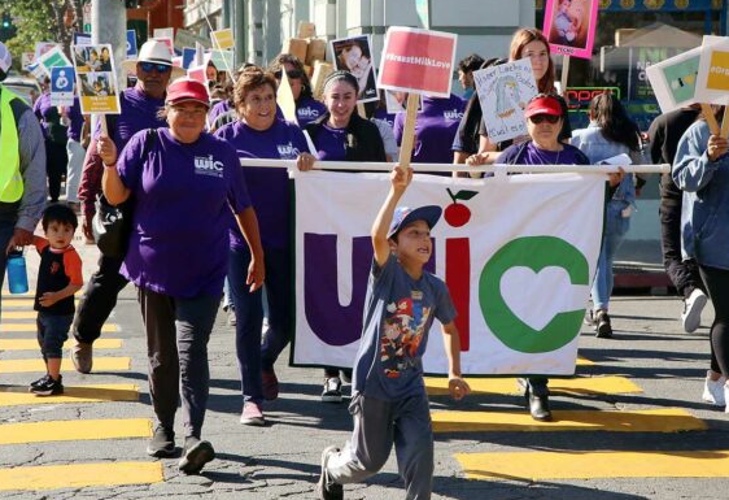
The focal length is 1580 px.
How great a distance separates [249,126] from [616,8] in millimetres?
10587

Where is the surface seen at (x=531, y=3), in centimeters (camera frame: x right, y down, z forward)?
(192, -284, 1819)

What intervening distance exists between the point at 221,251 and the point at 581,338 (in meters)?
4.73

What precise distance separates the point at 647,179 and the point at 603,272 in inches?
269

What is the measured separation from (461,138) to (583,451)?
295cm

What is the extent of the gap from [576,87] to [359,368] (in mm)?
12288

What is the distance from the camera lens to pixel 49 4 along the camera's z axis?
58177 mm

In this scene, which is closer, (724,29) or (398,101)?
(398,101)

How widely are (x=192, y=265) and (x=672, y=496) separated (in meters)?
2.46

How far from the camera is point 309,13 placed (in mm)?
25016

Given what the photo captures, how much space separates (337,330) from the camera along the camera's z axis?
355 inches

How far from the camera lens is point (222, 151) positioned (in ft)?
25.0

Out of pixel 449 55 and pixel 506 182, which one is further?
pixel 506 182

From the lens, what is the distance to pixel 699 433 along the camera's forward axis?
8.45m

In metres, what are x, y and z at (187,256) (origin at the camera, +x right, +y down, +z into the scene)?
(-0.84, 0.03, 7.49)

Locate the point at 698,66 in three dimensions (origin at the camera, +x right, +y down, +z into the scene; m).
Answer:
(1.78, -0.97, 8.39)

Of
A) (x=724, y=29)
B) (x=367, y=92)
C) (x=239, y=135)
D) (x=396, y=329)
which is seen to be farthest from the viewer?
(x=724, y=29)

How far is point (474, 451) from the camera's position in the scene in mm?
8015

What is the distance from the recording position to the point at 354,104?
9.36 m

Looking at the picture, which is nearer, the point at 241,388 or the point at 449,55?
the point at 449,55

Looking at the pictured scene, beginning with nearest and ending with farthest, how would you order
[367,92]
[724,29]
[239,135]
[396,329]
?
1. [396,329]
2. [239,135]
3. [367,92]
4. [724,29]

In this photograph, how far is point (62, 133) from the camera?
79.2 ft

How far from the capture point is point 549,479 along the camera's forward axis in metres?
7.43
